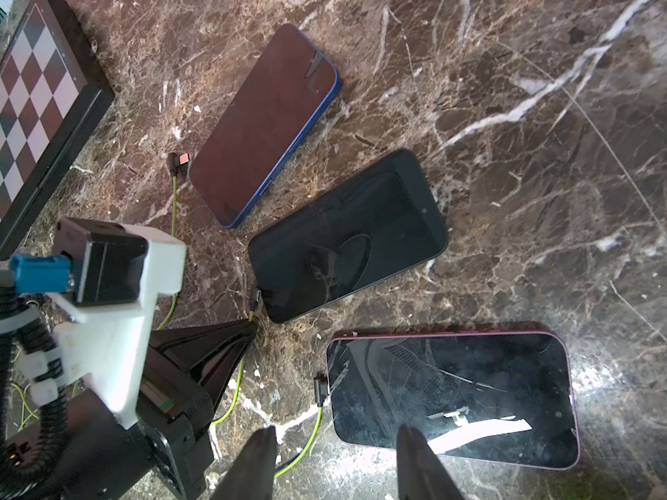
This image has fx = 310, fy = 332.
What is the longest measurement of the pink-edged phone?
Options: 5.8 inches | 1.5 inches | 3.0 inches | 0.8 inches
5.8 inches
